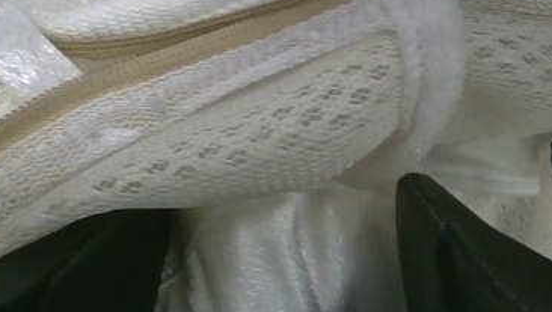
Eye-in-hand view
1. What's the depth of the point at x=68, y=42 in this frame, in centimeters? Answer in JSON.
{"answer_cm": 11.9}
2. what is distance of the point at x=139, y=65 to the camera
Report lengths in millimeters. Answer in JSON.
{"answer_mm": 107}
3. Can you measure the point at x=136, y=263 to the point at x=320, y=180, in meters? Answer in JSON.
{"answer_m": 0.036}
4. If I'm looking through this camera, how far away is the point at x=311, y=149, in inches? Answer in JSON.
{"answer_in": 4.4}
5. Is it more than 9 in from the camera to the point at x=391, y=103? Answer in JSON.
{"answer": false}
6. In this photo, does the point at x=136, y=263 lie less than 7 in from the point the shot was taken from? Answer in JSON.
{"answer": true}
